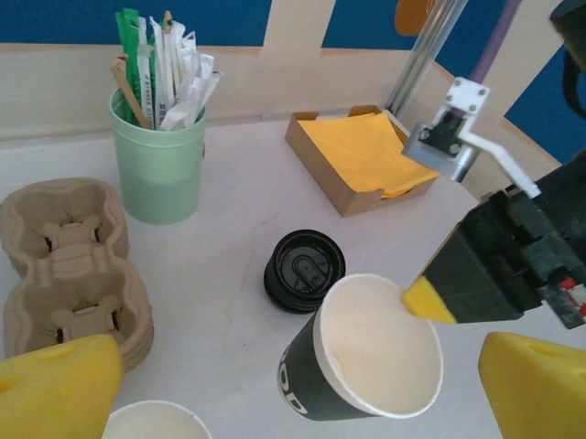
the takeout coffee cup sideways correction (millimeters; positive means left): -53
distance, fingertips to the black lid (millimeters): 349
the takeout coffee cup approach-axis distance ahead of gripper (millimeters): 129
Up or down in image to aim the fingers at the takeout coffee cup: down
